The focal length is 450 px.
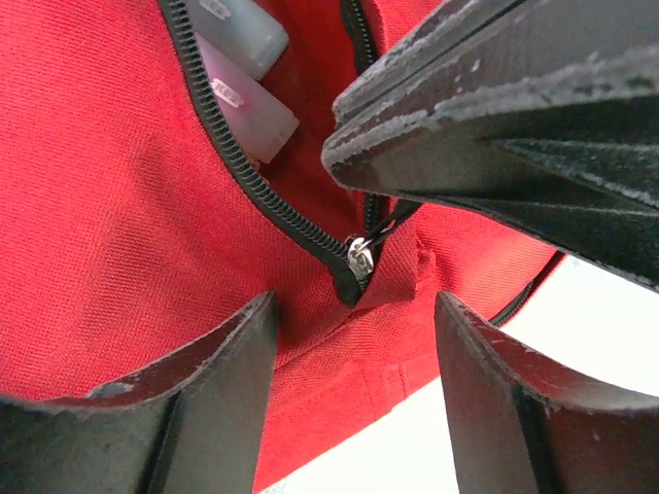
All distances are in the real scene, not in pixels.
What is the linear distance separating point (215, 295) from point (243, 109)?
64 mm

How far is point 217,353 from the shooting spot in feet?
0.312

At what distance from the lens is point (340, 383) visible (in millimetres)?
194

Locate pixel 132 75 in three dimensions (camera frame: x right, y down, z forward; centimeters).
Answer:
(-5.6, -4.9, 13.2)

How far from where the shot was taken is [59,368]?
145 mm

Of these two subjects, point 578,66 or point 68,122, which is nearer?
point 578,66

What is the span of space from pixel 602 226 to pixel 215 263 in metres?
0.121

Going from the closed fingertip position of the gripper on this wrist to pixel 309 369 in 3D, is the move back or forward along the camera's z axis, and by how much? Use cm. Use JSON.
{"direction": "forward", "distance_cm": 2.6}

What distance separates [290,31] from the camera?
0.159m

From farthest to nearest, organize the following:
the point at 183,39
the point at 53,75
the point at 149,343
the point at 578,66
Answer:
the point at 149,343 > the point at 53,75 > the point at 183,39 > the point at 578,66

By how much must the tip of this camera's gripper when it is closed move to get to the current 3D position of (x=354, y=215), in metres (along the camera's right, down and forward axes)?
(0.000, -0.030, 0.010)

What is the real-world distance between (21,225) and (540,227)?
14.2cm

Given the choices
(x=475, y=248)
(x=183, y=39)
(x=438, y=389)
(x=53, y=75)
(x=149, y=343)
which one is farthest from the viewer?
(x=438, y=389)

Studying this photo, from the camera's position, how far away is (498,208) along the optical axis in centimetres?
7.6

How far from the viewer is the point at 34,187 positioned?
13.5 cm

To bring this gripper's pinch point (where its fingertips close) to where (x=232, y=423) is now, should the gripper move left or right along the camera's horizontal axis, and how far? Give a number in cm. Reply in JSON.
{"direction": "left", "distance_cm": 3.0}

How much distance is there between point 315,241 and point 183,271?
0.054 meters

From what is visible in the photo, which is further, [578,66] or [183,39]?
[183,39]

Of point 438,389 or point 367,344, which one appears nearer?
point 367,344

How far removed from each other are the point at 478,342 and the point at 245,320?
0.059 m

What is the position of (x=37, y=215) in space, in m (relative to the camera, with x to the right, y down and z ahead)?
(-0.086, -0.009, 0.137)

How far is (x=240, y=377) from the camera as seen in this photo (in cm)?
10.2

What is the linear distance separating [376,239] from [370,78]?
0.061 metres

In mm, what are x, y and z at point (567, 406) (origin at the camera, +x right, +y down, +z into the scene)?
(33, 22, 58)

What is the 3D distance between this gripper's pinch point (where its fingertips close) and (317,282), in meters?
0.017

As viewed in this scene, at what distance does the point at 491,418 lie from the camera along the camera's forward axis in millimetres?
83

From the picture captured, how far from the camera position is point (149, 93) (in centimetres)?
13.5
